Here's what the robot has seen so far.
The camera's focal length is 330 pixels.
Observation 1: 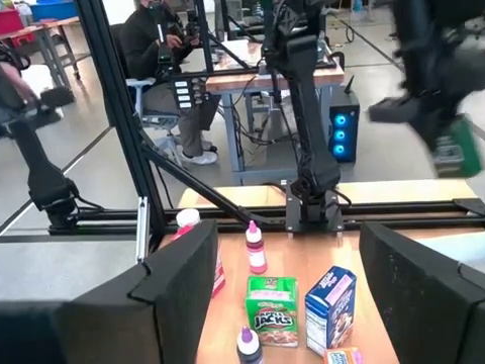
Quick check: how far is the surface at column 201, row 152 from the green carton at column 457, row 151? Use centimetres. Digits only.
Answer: 239
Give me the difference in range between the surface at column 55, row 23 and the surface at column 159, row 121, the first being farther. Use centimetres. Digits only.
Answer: 138
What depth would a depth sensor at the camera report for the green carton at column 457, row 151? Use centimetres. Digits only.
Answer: 40
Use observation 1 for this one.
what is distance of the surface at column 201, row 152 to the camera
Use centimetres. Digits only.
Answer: 271
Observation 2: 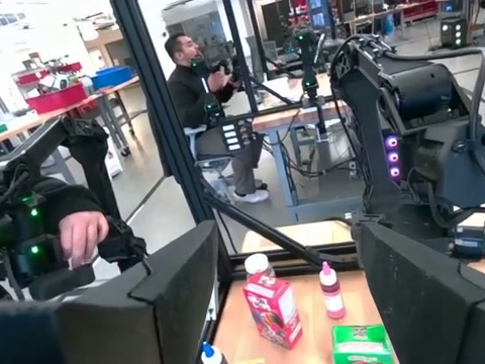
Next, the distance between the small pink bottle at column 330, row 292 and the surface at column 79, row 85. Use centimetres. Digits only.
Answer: 426
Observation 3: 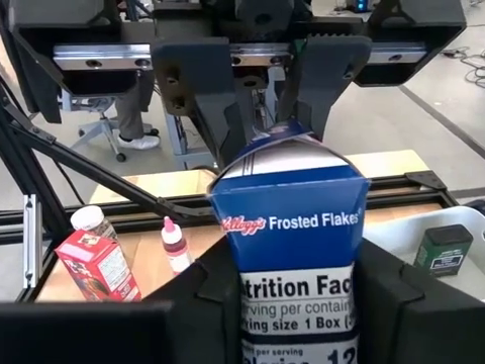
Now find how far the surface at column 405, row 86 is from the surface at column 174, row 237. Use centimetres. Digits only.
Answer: 336
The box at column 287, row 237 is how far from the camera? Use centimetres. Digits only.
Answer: 7
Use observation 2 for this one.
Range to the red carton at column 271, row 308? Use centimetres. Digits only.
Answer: 53
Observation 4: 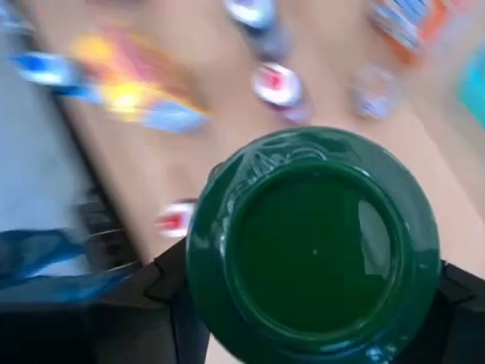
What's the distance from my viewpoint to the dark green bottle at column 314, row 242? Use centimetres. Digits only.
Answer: 6
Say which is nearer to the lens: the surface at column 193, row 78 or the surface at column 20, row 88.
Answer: surface at column 193, row 78
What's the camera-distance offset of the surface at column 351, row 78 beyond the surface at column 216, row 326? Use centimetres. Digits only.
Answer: 27
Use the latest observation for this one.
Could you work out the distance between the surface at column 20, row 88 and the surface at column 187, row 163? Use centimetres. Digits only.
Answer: 142
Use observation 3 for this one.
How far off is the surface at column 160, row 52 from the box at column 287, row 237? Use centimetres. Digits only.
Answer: 9
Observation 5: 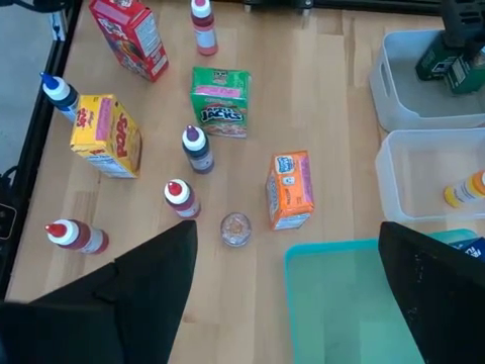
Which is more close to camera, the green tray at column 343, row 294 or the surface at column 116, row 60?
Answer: green tray at column 343, row 294
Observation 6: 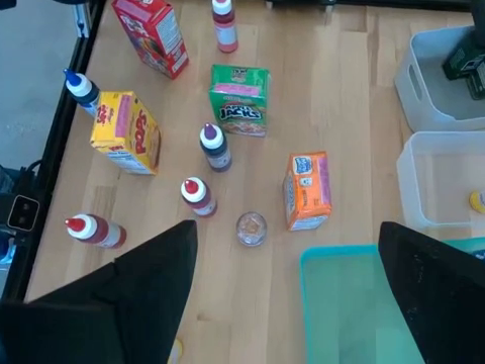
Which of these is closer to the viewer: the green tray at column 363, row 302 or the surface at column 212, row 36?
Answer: green tray at column 363, row 302
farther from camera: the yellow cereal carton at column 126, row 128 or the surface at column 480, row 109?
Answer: surface at column 480, row 109
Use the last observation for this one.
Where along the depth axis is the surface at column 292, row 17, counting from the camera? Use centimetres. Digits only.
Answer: 57
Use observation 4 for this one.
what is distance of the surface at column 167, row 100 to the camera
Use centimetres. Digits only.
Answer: 28
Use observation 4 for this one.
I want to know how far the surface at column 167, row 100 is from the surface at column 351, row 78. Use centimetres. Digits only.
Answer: 18
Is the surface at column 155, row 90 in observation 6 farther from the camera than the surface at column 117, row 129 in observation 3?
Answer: No.
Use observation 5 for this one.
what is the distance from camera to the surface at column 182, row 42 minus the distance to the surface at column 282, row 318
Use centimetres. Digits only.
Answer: 13
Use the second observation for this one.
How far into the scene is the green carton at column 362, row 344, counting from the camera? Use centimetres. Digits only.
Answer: 40
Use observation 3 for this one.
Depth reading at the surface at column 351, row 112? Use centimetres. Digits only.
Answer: 282
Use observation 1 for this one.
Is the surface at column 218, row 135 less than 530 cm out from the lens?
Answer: Yes.
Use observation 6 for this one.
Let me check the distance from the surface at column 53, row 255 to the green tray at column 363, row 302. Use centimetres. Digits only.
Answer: 43
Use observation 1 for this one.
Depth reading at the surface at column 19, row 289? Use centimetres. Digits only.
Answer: 185
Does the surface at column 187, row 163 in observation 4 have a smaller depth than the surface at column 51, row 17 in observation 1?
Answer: Yes.
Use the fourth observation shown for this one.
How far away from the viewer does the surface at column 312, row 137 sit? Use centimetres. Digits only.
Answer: 6
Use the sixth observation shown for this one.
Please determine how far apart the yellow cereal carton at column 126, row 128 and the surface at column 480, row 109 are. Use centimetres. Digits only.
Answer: 53
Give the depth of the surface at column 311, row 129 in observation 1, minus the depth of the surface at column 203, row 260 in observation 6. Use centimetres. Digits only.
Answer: 17
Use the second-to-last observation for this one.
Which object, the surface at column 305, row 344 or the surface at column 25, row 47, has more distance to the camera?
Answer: surface at column 25, row 47
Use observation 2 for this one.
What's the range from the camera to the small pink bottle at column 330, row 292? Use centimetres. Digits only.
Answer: 56
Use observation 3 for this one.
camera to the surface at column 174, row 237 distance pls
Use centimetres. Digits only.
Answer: 48
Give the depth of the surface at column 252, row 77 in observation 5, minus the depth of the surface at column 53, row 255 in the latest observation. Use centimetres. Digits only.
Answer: 8
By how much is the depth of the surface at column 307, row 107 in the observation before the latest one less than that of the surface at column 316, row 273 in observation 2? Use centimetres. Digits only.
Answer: 17
